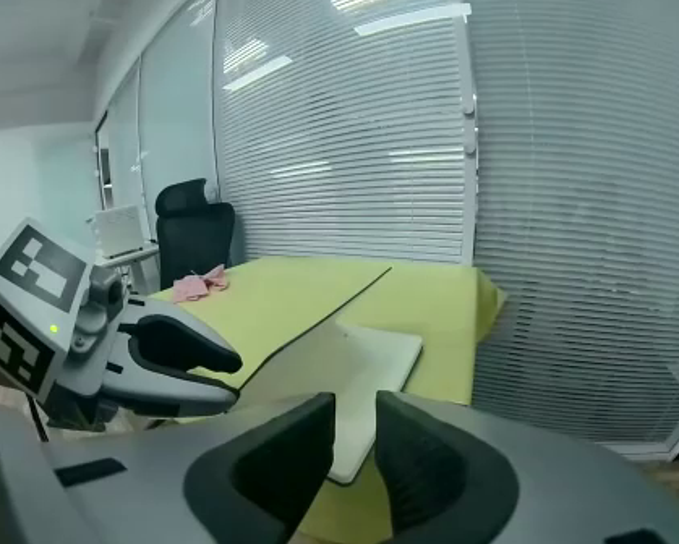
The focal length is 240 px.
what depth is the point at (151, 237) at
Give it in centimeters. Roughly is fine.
Approximately 165 centimeters.
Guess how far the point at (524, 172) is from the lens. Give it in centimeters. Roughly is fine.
Its depth is about 50 centimeters.
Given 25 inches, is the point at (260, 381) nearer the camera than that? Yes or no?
yes
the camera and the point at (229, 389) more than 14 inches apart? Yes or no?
no
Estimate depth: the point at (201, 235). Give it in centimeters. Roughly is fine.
105 centimeters.
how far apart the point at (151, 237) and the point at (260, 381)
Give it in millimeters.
Looks like 1988 millimeters.
